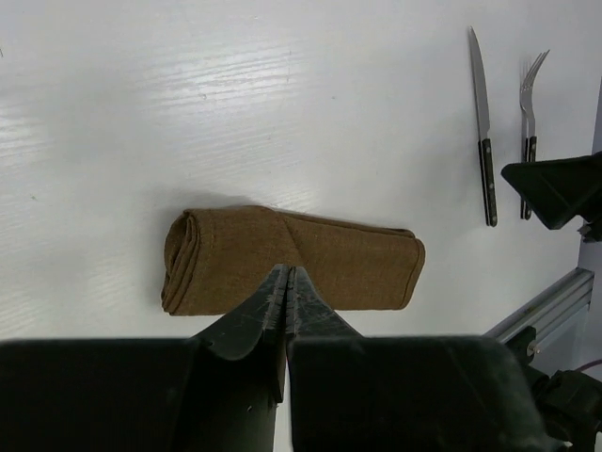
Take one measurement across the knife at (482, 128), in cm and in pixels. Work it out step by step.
Actual size ≈ 22.3 cm
Edge pixels: (475, 33), (491, 226)
Size in the image = √((491 - 475)² + (226 - 33)²) = 194 px
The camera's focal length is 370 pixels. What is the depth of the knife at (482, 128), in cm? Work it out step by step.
Distance from the camera = focal length · actual size / size in the image = 370 · 22.3 / 194 = 42.5 cm
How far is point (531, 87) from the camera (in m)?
0.445
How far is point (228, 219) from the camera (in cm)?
24.5
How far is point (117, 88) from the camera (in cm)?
22.2
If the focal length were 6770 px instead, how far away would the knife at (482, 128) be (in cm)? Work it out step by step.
Distance from the camera = focal length · actual size / size in the image = 6770 · 22.3 / 194 = 778.2 cm
